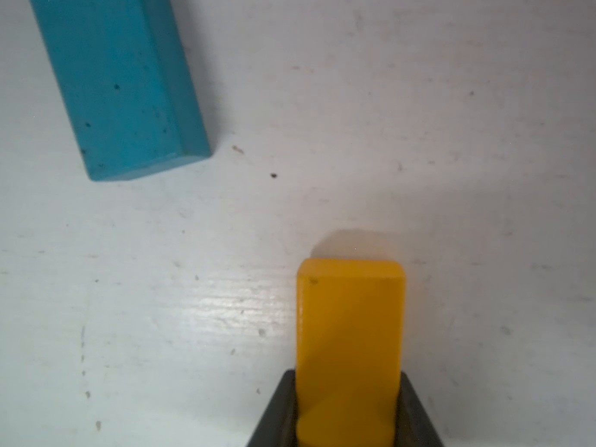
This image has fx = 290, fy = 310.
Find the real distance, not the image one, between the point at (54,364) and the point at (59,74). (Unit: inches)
The distance is about 3.6 in.
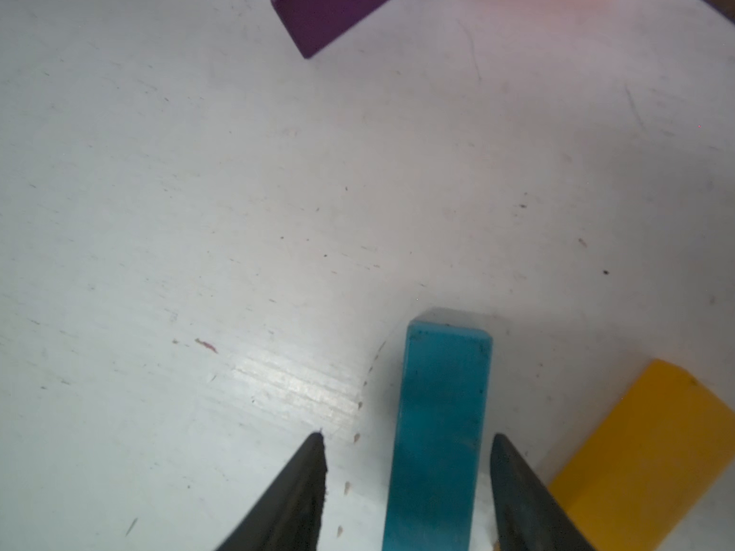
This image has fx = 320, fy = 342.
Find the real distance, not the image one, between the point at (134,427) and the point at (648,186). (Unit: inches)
The distance is about 8.7 in.
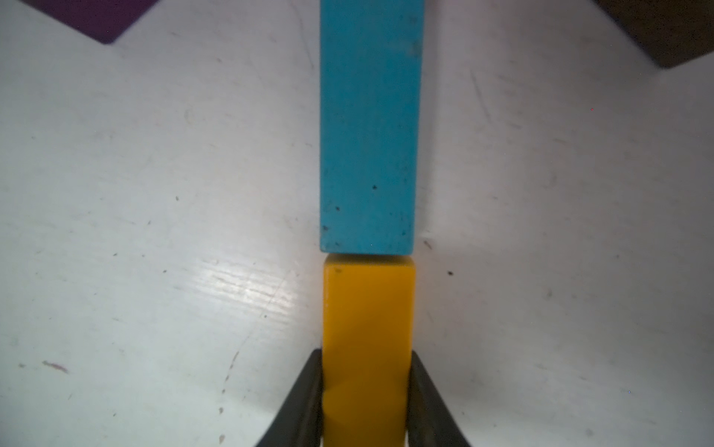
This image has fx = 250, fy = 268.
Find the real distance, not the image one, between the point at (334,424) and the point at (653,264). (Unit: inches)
The distance is about 5.0 in.
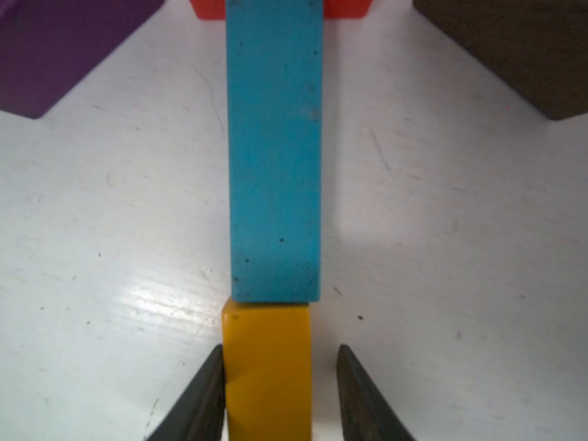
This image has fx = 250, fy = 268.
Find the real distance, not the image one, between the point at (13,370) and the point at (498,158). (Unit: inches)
The distance is about 7.9 in.
